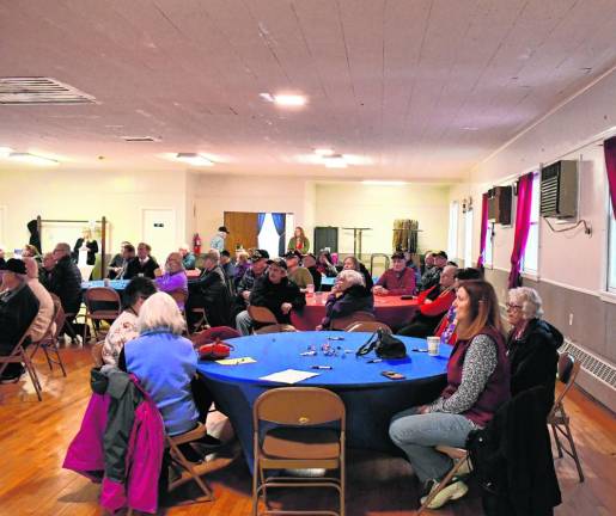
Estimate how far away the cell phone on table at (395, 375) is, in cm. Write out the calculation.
Edge pixels: (381, 373), (405, 377)
Actual size ≈ 14.0 cm
Size in the image = √((405 - 381)² + (377 - 373)²) = 24 px
Focal length ≈ 600 px
Depth = focal length · actual size / size in the image = 600 · 14.0 / 24 = 350.0 cm
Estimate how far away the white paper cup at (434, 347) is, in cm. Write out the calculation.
Edge pixels: (433, 336), (433, 356)
Actual size ≈ 13.0 cm
Size in the image = 356 - 336 = 20 px
Depth = focal length · actual size / size in the image = 600 · 13.0 / 20 = 390.0 cm
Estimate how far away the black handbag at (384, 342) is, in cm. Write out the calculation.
Edge pixels: (358, 349), (406, 355)
Actual size ≈ 31.5 cm
Size in the image = √((406 - 358)² + (355 - 349)²) = 48 px
Depth = focal length · actual size / size in the image = 600 · 31.5 / 48 = 393.8 cm
